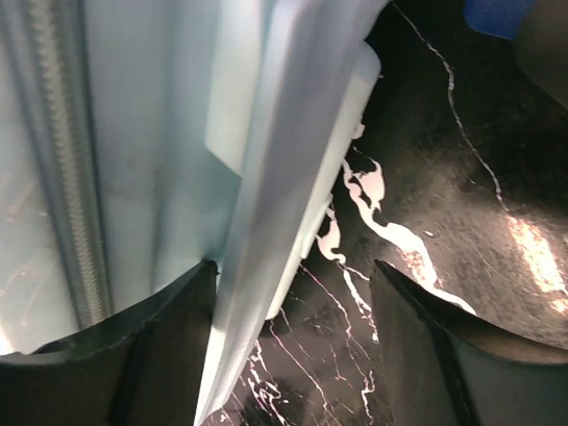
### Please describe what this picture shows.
The picture shows a close view of a pale grey, smooth-edged object between two black gripper fingers, above a black surface with white veins, with part of a blue item and a dark item at the upper right.

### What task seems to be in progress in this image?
Grasping or handling a pale grey object.

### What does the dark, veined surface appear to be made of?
It appears to be made of marble or a marble-patterned material.

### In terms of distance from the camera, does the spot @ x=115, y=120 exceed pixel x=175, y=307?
No

